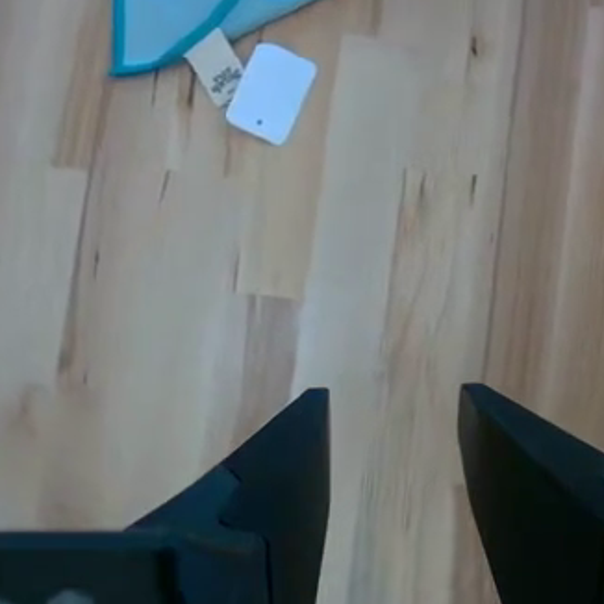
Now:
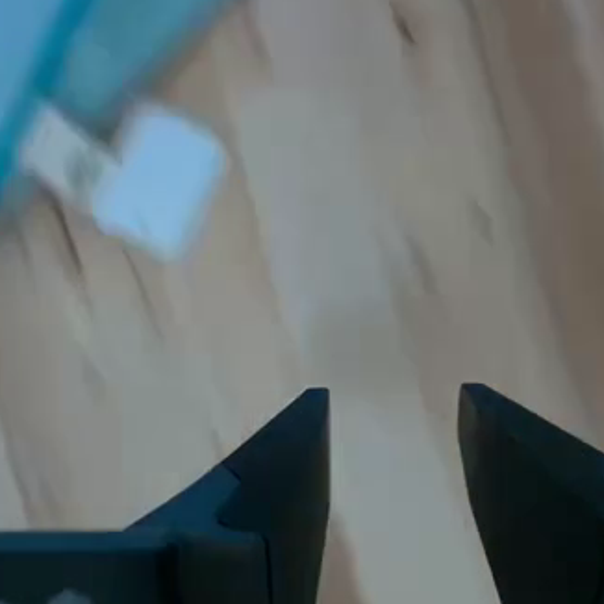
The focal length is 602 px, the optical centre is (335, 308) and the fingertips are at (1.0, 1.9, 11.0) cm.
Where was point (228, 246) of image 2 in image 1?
[299, 143]
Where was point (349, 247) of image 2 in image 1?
[380, 174]
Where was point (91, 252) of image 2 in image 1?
[203, 111]
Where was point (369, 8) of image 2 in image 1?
[456, 15]
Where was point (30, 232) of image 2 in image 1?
[165, 77]
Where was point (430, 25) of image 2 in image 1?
[491, 51]
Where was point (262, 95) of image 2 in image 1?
[366, 53]
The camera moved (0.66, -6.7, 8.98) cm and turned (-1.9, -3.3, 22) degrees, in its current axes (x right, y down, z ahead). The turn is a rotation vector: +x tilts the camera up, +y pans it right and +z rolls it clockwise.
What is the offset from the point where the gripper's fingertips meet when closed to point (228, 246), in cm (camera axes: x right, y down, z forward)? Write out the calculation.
Same point in image 1: (299, 143)
Lens distortion: small
Without the rotation = (299, 143) rotated by (1.9, 3.3, -22) degrees = (269, 142)
Disparity in y = 142 - 246 = -104 px
Pixels from centre = 142 - 308 = -166 px
Depth = (focal length * move down - pixels from centre * move ahead) / disparity = (602 * (-6.7) - (-166) * 8.98) / (-104) = (-4033.4 - (-1490.68)) / (-104) = -2542.72 / (-104) = 24.4 cm
Right of the camera = (x - centre x) * depth / focal length = (228 - 335) * 24.4 / 602 = -4.3 cm
Down from the camera = (y - centre y) * depth / focal length = (246 - 308) * 24.4 / 602 = -2.5 cm
Offset = (right, down, depth) - fingertips = (-4.3, -2.5, 24.4) - (1.0, 1.9, 11.0) = (-5.3, -4.4, 13.4) cm
Between the fingers? no
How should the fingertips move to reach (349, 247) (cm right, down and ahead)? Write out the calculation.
Same point in image 1: (380, 174)
Lens distortion: small
Without the rotation = (380, 174) rotated by (1.9, 3.3, -22) degrees = (357, 139)
Disparity in y = 139 - 247 = -108 px
Pixels from centre = 139 - 308 = -169 px
Depth = (focal length * move down - pixels from centre * move ahead) / disparity = (602 * (-6.7) - (-169) * 8.98) / (-108) = (-4033.4 - (-1517.62)) / (-108) = -2515.78 / (-108) = 23.3 cm
Right of the camera = (x - centre x) * depth / focal length = (349 - 335) * 23.3 / 602 = 0.5 cm
Down from the camera = (y - centre y) * depth / focal length = (247 - 308) * 23.3 / 602 = -2.4 cm
Offset = (right, down, depth) - fingertips = (0.5, -2.4, 23.3) - (1.0, 1.9, 11.0) = (-0.5, -4.3, 12.3) cm
Between the fingers? no
